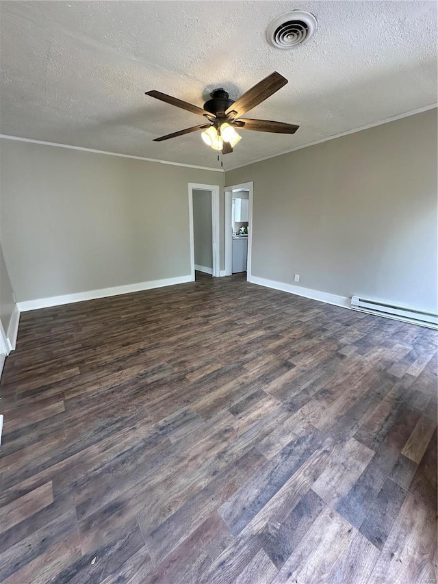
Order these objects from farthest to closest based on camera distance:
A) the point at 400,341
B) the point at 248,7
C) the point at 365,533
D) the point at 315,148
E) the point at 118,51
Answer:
1. the point at 315,148
2. the point at 400,341
3. the point at 118,51
4. the point at 248,7
5. the point at 365,533

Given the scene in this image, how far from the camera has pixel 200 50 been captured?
5.64 feet

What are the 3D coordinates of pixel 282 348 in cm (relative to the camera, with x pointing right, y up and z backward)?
(71, -62, -261)

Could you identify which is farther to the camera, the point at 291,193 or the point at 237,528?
the point at 291,193

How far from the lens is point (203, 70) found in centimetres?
193

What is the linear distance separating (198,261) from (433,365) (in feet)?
17.6

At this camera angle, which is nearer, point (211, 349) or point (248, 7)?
point (248, 7)

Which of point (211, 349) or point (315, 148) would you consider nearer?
point (211, 349)

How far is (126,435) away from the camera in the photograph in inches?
62.5

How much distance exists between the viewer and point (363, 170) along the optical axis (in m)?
3.30

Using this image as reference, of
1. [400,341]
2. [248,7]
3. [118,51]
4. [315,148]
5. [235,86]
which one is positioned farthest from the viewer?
[315,148]

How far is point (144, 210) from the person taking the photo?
463 centimetres

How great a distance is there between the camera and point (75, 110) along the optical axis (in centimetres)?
257

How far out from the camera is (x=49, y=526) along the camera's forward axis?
1.10 meters

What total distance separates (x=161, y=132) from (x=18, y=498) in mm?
3830

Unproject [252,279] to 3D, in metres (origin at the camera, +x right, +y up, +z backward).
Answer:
(0.75, 0.28, -5.34)

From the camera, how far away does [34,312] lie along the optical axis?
371 centimetres

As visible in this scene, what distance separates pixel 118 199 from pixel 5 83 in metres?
2.26

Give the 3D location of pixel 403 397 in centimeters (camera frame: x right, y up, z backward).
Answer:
(148, -85, -189)

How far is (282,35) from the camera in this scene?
1.60 meters

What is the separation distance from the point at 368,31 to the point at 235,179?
3.78 metres

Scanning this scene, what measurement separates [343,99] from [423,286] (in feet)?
7.83

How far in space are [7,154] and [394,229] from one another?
5414mm
